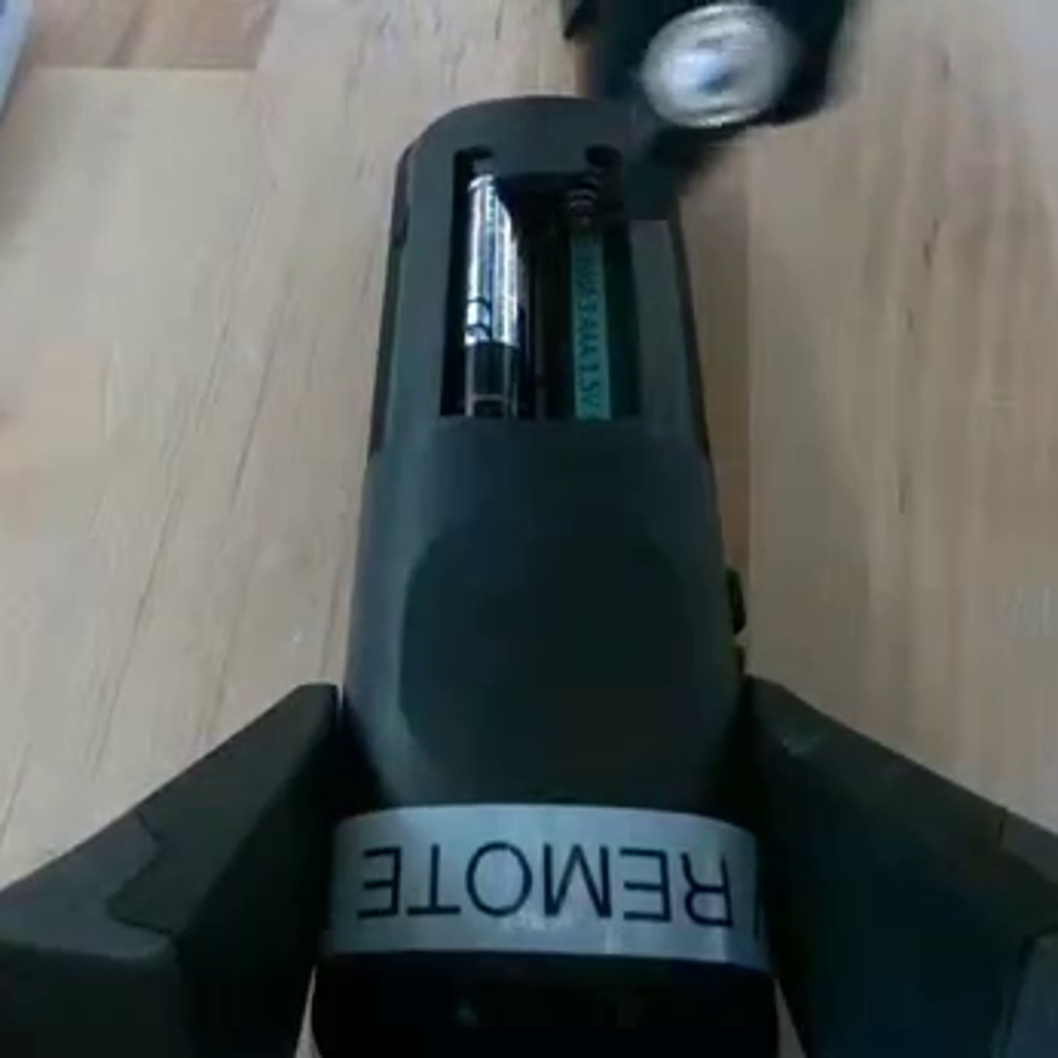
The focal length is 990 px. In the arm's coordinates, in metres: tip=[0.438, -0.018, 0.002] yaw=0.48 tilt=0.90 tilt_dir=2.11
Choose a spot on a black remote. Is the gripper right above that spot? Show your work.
Black remote: pixel (548, 582)
Spot straight below the gripper: (526, 731)
Gap right in the picture ~ 0.003 m
Gap up in the picture ~ 0.008 m
Picture right, in the arm's axes = (cos(yaw), sin(yaw)) = (cos(0.48), sin(0.48)) = (0.887, 0.462)
Picture up, in the arm's axes = (-sin(yaw), cos(yaw)) = (-0.462, 0.887)
Move = gap right * picture right + gap up * picture up = 0.003 * (0.887, 0.462) + 0.008 * (-0.462, 0.887) = (-0.001, 0.008) m
Target = tip + move = (0.438, -0.018) + (-0.001, 0.008) = (0.437, -0.010) m
Distance to move = sqrt((-0.001)**2 + 0.008**2) = 0.008 m
Lined up (within 0.02 m)? 0.008 < 0.02, so yes
